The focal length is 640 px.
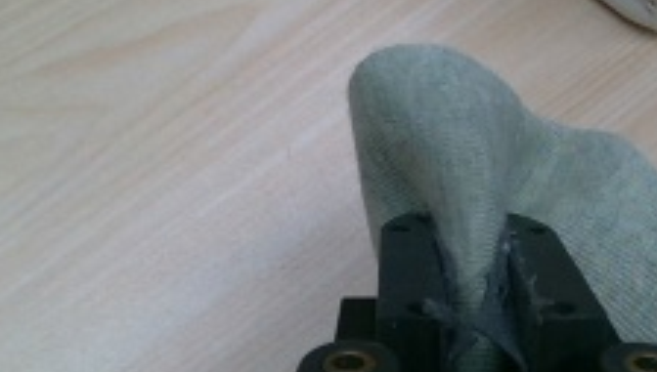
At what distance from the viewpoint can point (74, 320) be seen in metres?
0.168

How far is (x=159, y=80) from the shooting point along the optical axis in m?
0.200

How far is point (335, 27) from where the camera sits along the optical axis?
0.205 metres

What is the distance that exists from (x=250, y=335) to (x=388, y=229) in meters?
0.067

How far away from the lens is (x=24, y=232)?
0.592ft

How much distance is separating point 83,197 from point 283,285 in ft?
0.202

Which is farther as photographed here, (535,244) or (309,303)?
(309,303)

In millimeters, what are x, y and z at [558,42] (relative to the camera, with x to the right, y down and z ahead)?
(72, -45, 196)

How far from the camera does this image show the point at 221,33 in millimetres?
207

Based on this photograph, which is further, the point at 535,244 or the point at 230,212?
the point at 230,212

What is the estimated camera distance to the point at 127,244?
17.6cm

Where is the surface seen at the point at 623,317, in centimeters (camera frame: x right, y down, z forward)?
(5.2, 2.3, 10.7)

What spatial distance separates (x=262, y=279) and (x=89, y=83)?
0.083 metres

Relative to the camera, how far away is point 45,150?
0.629 ft

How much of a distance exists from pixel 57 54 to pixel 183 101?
0.142ft

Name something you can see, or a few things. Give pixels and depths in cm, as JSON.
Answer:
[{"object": "grey-green sock", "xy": [605, 203], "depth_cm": 12.5}]

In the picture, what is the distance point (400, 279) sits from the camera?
87mm

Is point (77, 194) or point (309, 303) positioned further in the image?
point (77, 194)
